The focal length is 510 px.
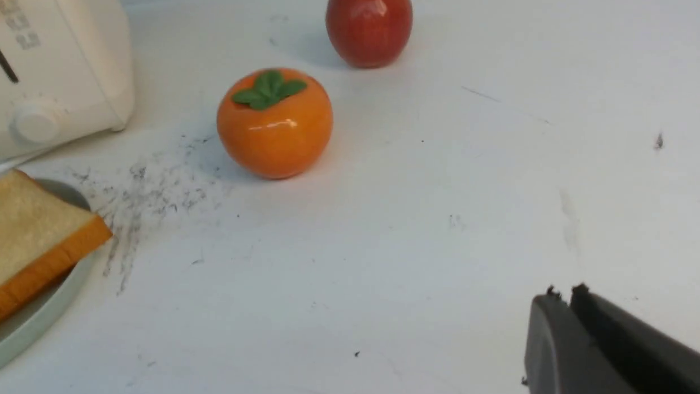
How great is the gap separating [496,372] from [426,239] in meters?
0.092

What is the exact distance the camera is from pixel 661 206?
0.951 ft

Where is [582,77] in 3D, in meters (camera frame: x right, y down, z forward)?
(0.186, -0.096, 0.409)

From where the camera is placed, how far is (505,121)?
38.0cm

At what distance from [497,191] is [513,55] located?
18.7 cm

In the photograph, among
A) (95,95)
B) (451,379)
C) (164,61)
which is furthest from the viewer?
(164,61)

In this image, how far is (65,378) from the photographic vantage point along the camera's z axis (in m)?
0.267

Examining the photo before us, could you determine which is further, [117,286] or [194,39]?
[194,39]

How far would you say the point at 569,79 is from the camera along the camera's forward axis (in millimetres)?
409

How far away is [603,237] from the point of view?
11.01 inches

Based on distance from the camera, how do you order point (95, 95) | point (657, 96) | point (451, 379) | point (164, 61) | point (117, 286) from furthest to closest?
point (164, 61)
point (95, 95)
point (657, 96)
point (117, 286)
point (451, 379)

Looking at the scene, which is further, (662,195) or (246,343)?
(662,195)

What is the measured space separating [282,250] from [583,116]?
234 mm

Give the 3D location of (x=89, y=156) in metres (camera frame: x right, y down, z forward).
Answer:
(-0.219, -0.034, 0.440)

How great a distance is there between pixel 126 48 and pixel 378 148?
0.270 metres

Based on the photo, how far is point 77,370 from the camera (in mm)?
270

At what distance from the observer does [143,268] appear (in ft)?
1.055

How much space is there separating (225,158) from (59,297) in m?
0.156

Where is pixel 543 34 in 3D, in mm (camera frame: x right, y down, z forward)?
(179, -151, 476)

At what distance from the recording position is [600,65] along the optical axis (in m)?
0.417

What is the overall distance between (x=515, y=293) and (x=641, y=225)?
0.283ft

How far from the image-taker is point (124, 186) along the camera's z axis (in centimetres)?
39.6

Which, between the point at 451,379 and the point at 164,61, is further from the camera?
the point at 164,61
